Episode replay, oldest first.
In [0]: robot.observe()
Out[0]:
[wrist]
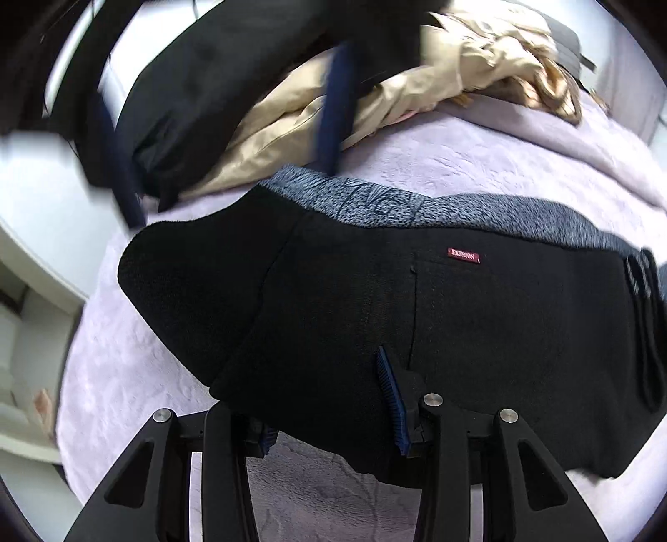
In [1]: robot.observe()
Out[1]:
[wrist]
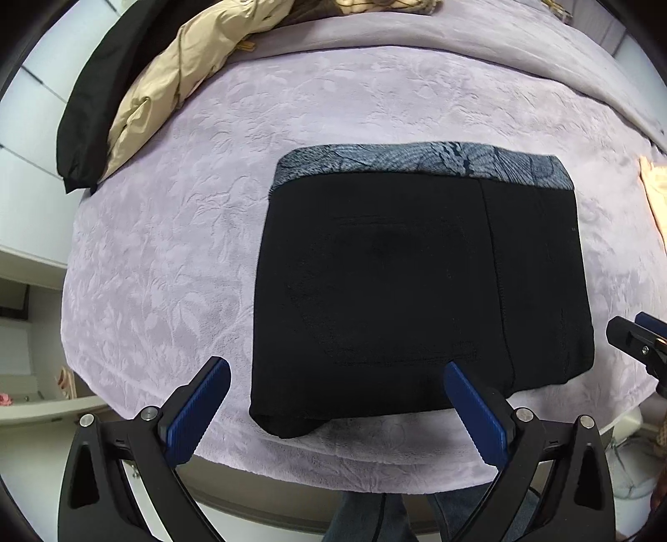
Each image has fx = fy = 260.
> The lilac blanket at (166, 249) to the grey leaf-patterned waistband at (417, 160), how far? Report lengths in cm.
26.9
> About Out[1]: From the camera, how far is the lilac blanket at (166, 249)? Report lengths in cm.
24.6
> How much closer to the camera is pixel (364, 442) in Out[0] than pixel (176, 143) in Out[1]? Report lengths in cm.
19.1
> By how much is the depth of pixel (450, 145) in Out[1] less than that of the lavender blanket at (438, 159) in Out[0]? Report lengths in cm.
4.6
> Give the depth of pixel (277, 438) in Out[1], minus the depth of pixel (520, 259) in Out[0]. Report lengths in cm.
5.4
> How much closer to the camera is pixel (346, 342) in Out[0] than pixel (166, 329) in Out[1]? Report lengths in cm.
11.6
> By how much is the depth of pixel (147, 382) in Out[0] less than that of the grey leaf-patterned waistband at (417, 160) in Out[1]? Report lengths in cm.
3.5
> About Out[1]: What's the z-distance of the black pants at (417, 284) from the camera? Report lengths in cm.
15.4
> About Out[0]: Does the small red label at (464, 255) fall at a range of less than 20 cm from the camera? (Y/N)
Y
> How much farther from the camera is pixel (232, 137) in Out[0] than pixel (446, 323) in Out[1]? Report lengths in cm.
4.3
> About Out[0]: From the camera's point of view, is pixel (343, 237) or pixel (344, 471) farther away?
pixel (343, 237)
